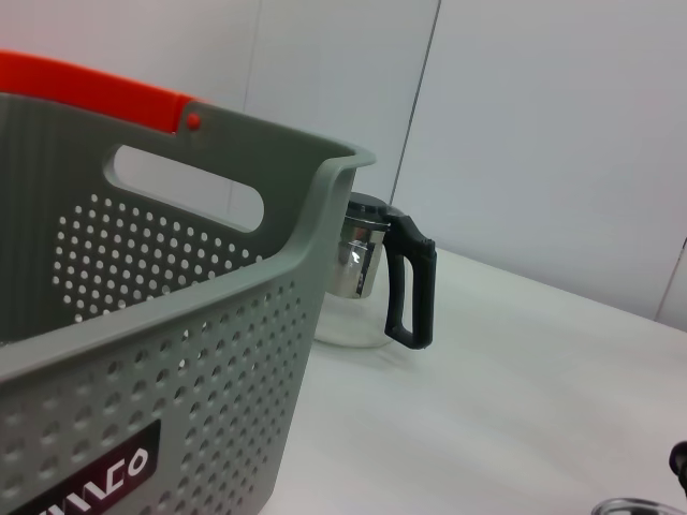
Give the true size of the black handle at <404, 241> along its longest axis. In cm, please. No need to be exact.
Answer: around 11 centimetres
